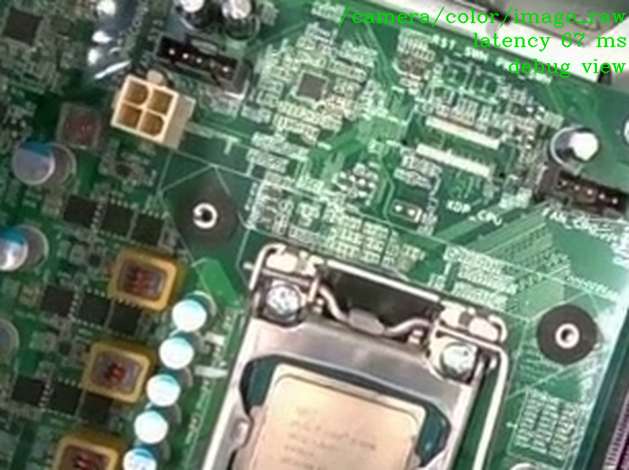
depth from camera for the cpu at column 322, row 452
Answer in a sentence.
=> I'd estimate 15.6 cm.
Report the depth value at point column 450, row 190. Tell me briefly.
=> Looks like 16.1 cm.
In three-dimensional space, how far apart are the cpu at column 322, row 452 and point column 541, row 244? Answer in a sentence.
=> That's roughly 5.9 cm.
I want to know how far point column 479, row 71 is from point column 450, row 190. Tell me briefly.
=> Around 2.4 cm, point to point.
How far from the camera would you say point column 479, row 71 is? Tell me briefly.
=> About 16.0 cm.
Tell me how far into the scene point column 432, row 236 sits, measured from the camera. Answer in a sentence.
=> The camera is 16.1 cm from point column 432, row 236.
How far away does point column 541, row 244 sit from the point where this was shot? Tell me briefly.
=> 16.0 cm from the camera.
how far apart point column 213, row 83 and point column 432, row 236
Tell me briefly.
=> ~5.2 cm
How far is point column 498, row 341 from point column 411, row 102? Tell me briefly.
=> Roughly 5.0 cm in a straight line.
